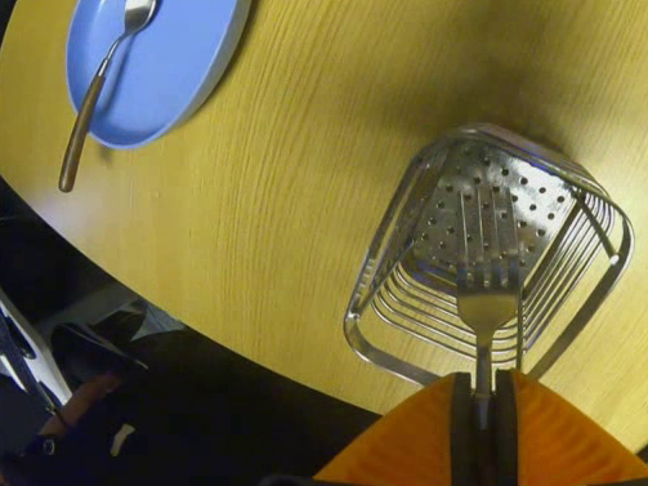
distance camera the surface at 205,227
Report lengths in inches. 12.0 inches
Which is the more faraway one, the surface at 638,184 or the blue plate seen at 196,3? The blue plate seen at 196,3
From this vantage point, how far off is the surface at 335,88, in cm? 22.3 centimeters
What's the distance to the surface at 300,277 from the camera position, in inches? 10.9 inches
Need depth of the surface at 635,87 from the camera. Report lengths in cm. 14.9 centimeters
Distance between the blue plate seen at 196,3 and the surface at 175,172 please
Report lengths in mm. 137 millimeters
